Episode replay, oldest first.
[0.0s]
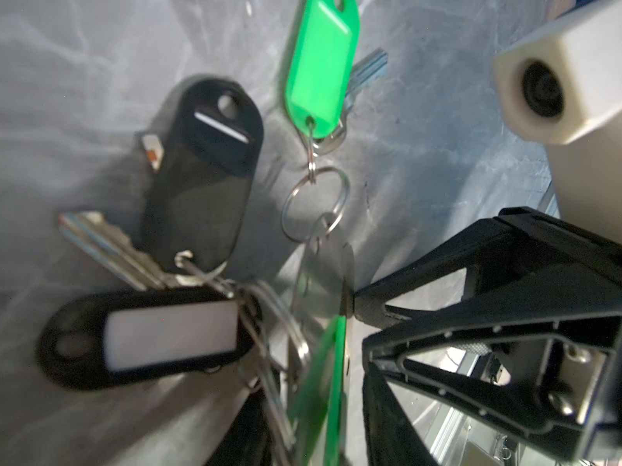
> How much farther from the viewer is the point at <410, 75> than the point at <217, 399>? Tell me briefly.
About 25mm further away.
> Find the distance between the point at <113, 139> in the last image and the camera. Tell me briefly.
Its depth is about 62mm.
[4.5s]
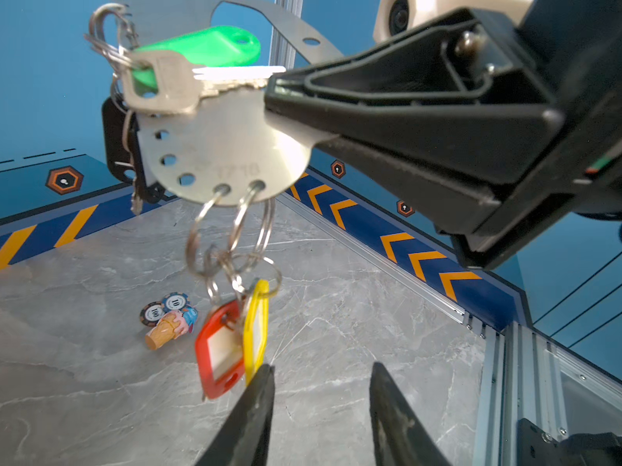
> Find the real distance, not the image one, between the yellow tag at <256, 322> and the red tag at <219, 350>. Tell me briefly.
Straight line: 16mm.
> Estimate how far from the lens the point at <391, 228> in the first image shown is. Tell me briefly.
137mm from the camera.
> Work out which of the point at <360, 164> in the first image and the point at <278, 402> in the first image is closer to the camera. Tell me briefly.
The nearer one is the point at <278, 402> in the first image.
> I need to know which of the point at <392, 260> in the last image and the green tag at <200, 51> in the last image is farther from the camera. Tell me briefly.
My answer is the point at <392, 260> in the last image.
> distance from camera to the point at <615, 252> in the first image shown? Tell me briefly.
I'd estimate 94mm.
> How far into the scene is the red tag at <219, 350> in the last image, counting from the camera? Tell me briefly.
93mm, roughly.
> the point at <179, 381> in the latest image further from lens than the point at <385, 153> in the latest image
Yep.
